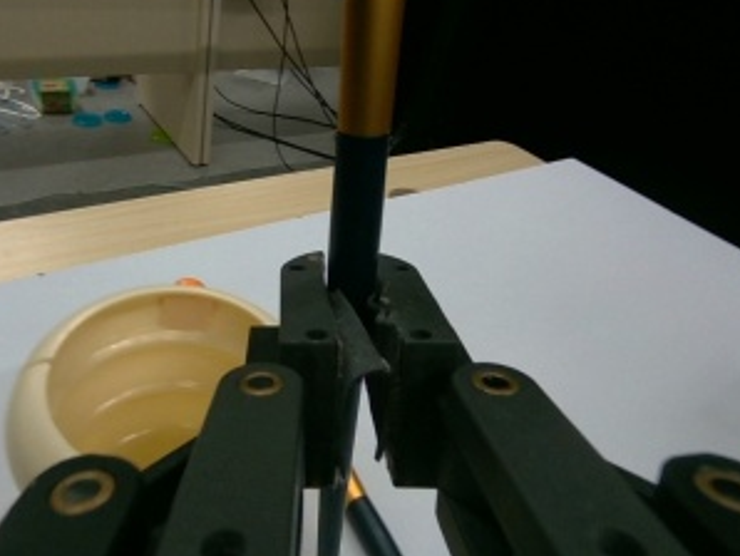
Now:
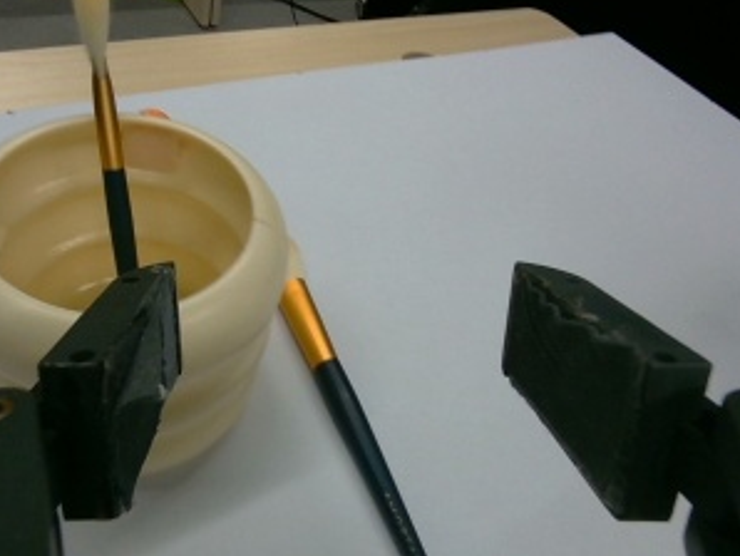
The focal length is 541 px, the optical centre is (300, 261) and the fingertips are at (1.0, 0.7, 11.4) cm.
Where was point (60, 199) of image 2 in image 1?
[106, 363]
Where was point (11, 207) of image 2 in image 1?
[68, 376]
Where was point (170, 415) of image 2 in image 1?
out of view
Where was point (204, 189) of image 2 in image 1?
[232, 343]
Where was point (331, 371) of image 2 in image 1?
[362, 508]
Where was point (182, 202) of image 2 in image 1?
[212, 355]
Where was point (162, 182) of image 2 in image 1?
[195, 339]
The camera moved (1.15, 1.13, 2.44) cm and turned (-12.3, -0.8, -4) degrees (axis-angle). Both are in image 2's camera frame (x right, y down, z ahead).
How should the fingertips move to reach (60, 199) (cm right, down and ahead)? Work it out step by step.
Match in image 1: (106, 363)
Lens distortion: small
Without the rotation = (106, 363) rotated by (12.3, 0.8, 4) degrees = (115, 232)
Disparity in x = 115 - 60 = 55 px
Pixels from centre = 115 - 300 = -185 px
Depth = (focal length * move right - pixels from centre * move ahead) / disparity = (541 * 1.15 - (-185) * 2.44) / 55 = (622.15 - (-451.4)) / 55 = 1073.55 / 55 = 19.5 cm
Right of the camera = (x - centre x) * depth / focal length = (60 - 300) * 19.5 / 541 = -8.7 cm
Down from the camera = (y - centre y) * depth / focal length = (199 - 261) * 19.5 / 541 = -2.2 cm
From the fingertips = (right, down, depth) - fingertips = (-8.7, -2.2, 19.5) - (1.0, 0.7, 11.4) = (-9.7, -2.9, 8.1) cm
Between the fingers? no
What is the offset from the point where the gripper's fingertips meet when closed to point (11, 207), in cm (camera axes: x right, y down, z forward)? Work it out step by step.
Match in image 1: (68, 376)
Lens distortion: small
Without the rotation = (68, 376) rotated by (12.3, 0.8, 4) degrees = (78, 242)
Disparity in x = 78 - 11 = 67 px
Pixels from centre = 78 - 300 = -222 px
Depth = (focal length * move right - pixels from centre * move ahead) / disparity = (541 * 1.15 - (-222) * 2.44) / 67 = (622.15 - (-541.68)) / 67 = 1163.83 / 67 = 17.4 cm
Right of the camera = (x - centre x) * depth / focal length = (11 - 300) * 17.4 / 541 = -9.3 cm
Down from the camera = (y - centre y) * depth / focal length = (207 - 261) * 17.4 / 541 = -1.7 cm
From the fingertips = (right, down, depth) - fingertips = (-9.3, -1.7, 17.4) - (1.0, 0.7, 11.4) = (-10.3, -2.4, 6.0) cm
Between the fingers? no
